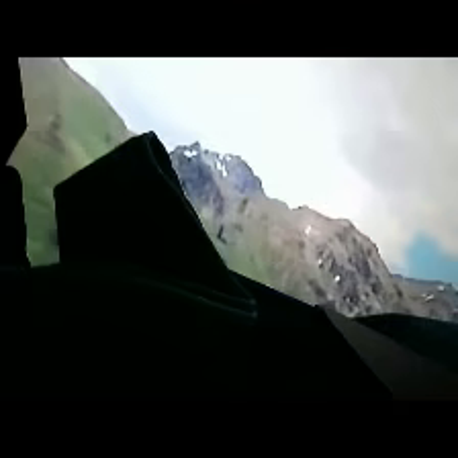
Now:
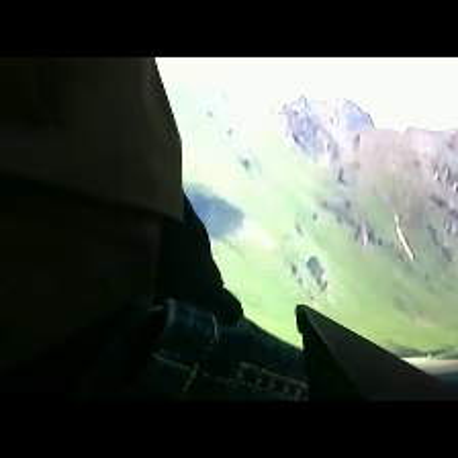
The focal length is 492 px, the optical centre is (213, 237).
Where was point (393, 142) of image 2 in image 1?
[282, 216]
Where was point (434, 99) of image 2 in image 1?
[333, 187]
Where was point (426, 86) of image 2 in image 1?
[327, 172]
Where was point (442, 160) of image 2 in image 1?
[329, 249]
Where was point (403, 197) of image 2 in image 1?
[280, 273]
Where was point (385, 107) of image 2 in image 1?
[280, 180]
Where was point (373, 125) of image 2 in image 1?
[262, 192]
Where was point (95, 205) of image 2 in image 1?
out of view
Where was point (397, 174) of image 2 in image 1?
[279, 249]
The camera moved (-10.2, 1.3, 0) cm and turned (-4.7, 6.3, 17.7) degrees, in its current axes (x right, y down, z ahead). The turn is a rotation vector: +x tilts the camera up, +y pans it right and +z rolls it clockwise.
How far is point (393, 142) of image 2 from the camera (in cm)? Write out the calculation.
In image 1: (282, 216)
Lens distortion: small
Corrected for the turn = (282, 216) rotated by (4.7, -6.3, -17.7) degrees = (213, 165)
Disparity in x = 213 - 393 = -180 px
Pixels from centre = 213 - 213 = 0 px
Depth = (focal length * move right - pixels from centre * move ahead) / disparity = (492 * (-10.2) - 0 * 0) / (-180) = (-5018.4 - 0) / (-180) = -5018.4 / (-180) = 27.9 cm
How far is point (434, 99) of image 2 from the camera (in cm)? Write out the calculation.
In image 1: (333, 187)
Lens distortion: small
Corrected for the turn = (333, 187) rotated by (4.7, -6.3, -17.7) degrees = (252, 122)
Disparity in x = 252 - 434 = -182 px
Pixels from centre = 252 - 213 = 39 px
Depth = (focal length * move right - pixels from centre * move ahead) / disparity = (492 * (-10.2) - 39 * 0) / (-182) = (-5018.4 - 0) / (-182) = -5018.4 / (-182) = 27.6 cm
